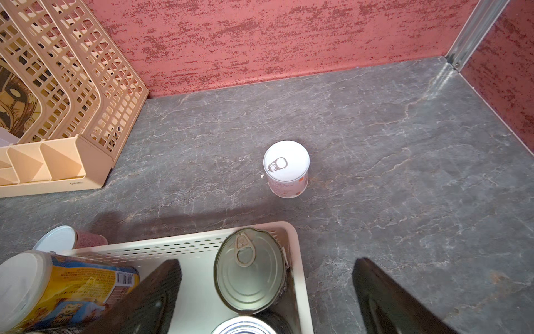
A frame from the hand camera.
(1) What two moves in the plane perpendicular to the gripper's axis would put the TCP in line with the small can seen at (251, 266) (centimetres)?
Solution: Left by 1.4 cm, down by 8.4 cm
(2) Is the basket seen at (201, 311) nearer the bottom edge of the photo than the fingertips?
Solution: Yes
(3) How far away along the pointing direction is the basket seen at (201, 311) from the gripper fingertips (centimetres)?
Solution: 8.9 cm
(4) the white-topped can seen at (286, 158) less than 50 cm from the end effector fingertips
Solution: Yes
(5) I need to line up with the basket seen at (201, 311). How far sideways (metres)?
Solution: Left by 0.091 m
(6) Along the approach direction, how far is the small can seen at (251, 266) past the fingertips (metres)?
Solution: 0.064 m
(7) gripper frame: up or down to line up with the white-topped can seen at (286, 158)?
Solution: Down
